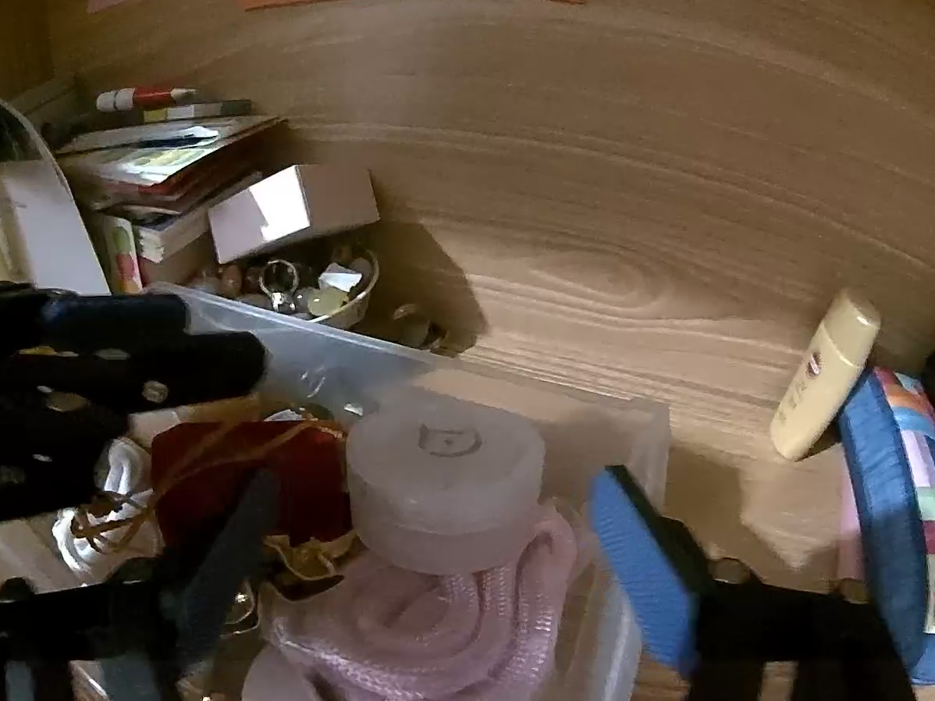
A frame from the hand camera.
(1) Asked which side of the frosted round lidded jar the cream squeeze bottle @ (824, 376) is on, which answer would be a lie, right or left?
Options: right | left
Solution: left
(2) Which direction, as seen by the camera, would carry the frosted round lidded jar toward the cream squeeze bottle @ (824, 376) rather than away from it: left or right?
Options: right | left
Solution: right
